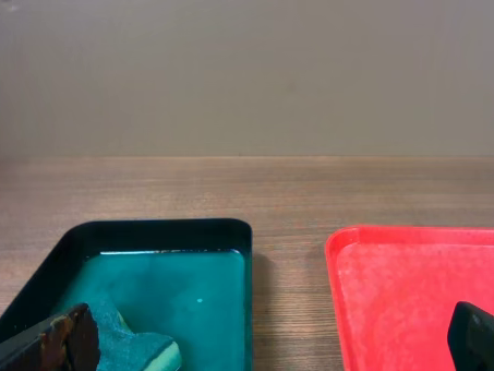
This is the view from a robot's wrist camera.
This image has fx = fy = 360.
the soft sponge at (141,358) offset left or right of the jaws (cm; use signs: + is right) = -8.9
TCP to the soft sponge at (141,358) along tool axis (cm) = 9.2
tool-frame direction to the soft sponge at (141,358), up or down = down
